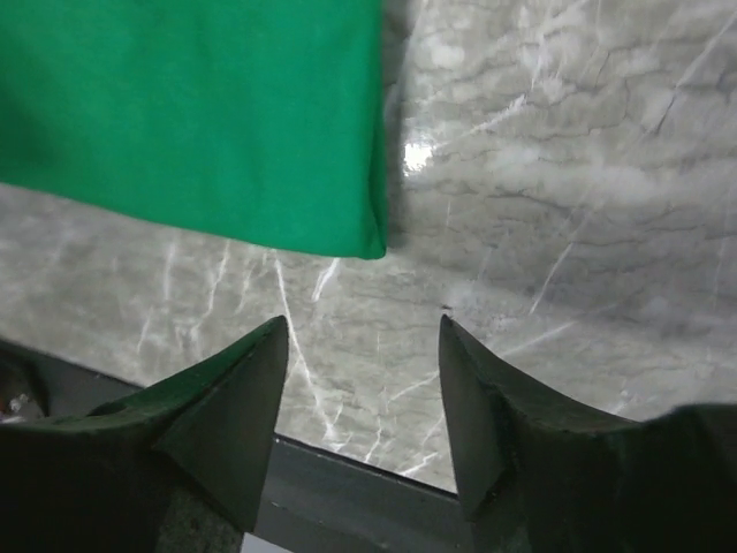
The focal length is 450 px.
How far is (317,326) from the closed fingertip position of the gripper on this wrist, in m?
0.070

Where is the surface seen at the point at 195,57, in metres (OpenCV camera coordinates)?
(-0.064, -0.076, 0.157)

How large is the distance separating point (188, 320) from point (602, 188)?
21.4 centimetres

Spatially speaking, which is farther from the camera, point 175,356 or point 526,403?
point 175,356

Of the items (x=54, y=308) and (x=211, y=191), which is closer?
(x=211, y=191)

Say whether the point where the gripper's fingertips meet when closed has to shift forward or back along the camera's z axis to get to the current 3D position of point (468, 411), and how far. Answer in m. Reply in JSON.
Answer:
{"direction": "back", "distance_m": 0.048}

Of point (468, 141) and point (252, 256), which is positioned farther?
point (252, 256)

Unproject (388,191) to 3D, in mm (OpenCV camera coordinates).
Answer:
(4, -31, 168)

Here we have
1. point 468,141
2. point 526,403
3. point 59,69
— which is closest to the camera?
point 526,403

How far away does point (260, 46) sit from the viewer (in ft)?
0.487

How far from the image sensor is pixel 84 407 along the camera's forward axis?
35.0cm

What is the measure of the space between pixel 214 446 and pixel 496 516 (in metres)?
0.053

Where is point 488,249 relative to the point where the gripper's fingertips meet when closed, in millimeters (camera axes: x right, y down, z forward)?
(45, -28, 14)

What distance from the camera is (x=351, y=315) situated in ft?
0.666

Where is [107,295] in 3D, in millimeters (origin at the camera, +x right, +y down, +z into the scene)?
(-162, 13, 270)

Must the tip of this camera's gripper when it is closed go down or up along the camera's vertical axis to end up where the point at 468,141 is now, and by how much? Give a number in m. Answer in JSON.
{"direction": "up", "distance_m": 0.062}

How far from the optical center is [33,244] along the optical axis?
0.275 metres

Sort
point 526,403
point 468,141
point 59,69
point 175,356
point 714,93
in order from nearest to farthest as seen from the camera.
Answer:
point 526,403
point 714,93
point 468,141
point 59,69
point 175,356

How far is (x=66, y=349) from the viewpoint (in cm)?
32.3

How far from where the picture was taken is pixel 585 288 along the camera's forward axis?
0.513 feet

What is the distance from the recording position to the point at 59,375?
345 mm

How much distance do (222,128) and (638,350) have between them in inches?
6.74

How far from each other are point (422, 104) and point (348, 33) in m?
0.032

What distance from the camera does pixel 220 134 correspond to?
0.555 ft

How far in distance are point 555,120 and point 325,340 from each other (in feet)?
0.452

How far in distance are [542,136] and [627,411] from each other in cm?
11.1

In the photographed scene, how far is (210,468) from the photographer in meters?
0.084
